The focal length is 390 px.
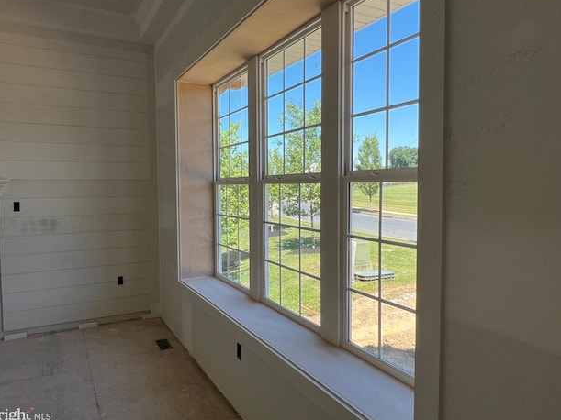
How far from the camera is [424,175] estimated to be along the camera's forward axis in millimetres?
1126

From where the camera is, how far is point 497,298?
96cm

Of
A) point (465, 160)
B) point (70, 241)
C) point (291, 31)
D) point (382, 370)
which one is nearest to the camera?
point (465, 160)

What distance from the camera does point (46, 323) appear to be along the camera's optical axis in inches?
150

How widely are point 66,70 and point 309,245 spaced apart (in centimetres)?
316

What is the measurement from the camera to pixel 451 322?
3.53 ft

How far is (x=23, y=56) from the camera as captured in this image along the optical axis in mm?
3598

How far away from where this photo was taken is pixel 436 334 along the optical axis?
1.10 m

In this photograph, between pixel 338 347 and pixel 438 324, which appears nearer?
pixel 438 324

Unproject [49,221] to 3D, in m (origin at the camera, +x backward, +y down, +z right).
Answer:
(-3.79, 0.11, -2.29)

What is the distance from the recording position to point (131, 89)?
13.3 ft

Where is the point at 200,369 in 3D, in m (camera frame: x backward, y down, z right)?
(-3.03, 1.25, -0.63)

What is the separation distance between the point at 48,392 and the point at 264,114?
2.45 meters

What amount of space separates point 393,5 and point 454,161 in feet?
3.15

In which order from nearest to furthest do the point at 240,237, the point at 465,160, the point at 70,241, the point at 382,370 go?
the point at 465,160
the point at 382,370
the point at 240,237
the point at 70,241

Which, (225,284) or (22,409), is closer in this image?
(22,409)

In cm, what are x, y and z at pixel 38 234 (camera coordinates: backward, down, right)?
(-375, 24, -237)

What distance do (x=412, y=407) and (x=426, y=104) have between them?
1087 millimetres

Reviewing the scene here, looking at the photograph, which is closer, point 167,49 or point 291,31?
point 291,31

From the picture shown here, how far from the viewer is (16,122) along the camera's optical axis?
3591mm

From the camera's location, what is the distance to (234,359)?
249cm

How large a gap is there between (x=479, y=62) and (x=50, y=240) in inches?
158

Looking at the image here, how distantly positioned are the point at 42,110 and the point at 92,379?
99.7 inches
